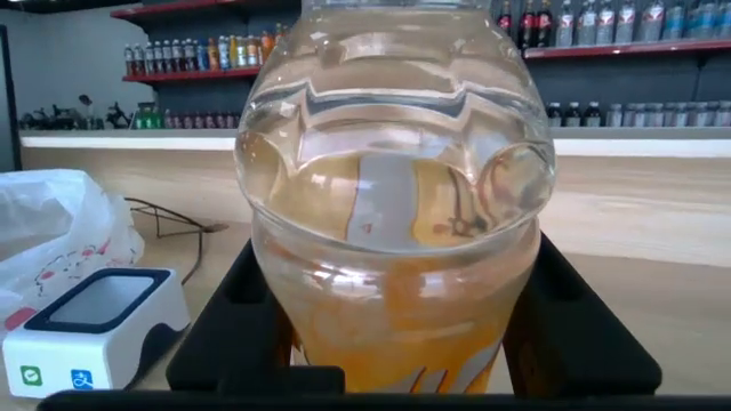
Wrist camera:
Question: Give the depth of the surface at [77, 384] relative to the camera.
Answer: 27.8 cm.

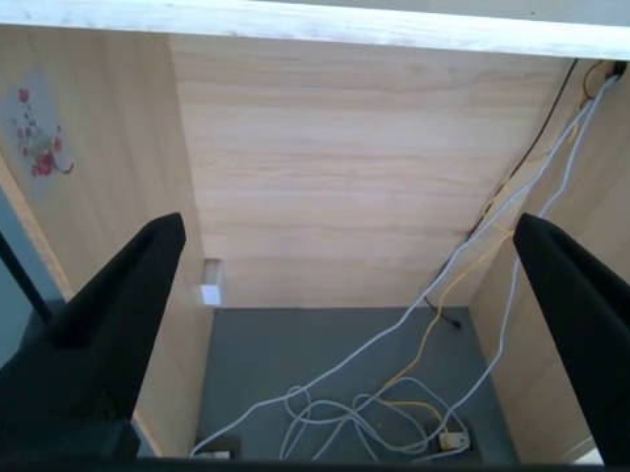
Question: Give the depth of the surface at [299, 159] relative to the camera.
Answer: 94.5 cm.

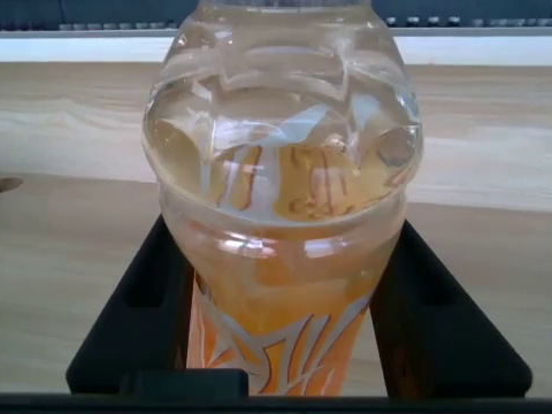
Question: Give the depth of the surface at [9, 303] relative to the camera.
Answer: 28.2 cm.

